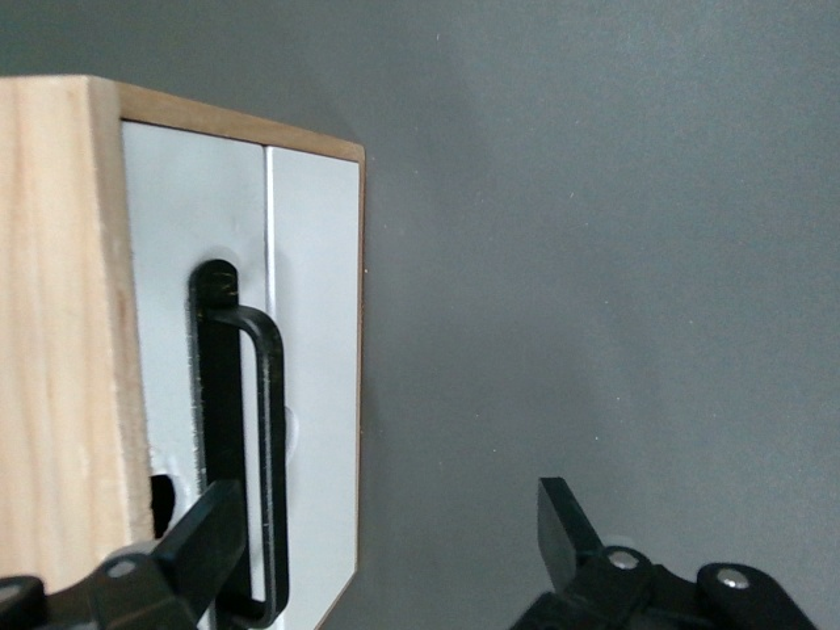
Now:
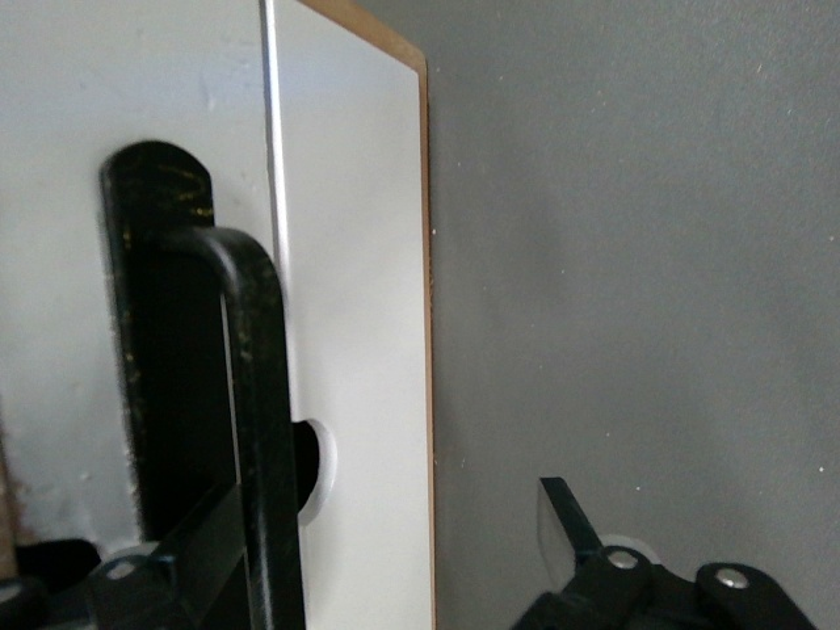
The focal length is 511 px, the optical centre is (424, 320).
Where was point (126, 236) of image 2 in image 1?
[199, 315]
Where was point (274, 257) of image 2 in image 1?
[267, 310]
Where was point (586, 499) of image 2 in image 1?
[463, 459]
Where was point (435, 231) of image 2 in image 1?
[366, 271]
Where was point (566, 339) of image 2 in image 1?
[453, 352]
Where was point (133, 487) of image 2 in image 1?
[195, 448]
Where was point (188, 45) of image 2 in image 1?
[228, 198]
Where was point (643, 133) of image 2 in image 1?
[507, 222]
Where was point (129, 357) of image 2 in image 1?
[198, 378]
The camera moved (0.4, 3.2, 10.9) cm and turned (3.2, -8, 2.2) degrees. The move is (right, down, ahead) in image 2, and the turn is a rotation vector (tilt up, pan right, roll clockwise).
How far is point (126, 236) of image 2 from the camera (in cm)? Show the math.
Same point in image 1: (199, 315)
Lens distortion: small
With the camera's turn undone = (199, 315) rotated by (-3.2, 8, -2.2) degrees = (280, 350)
Shift in x = 280 - 126 = 154 px
Pixels from centre = 280 - 424 = -144 px
Depth = (focal length · move right - pixels from centre · move ahead) / shift = (511 · 0.4 - (-144) · 10.9) / 154 = (204.4 - (-1569.6)) / 154 = 1774 / 154 = 11.5 cm
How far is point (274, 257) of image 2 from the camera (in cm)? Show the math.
Same point in image 1: (267, 310)
Lens distortion: small
With the camera's turn undone = (267, 310) rotated by (-3.2, 8, -2.2) degrees = (343, 343)
Shift in y = 343 - 257 = 86 px
Pixels from centre = 343 - 320 = 23 px
Depth = (focal length · move down - pixels from centre · move ahead) / shift = (511 · 3.2 - 23 · 10.9) / 86 = (1635.2 - 250.7) / 86 = 1384.5 / 86 = 16.1 cm
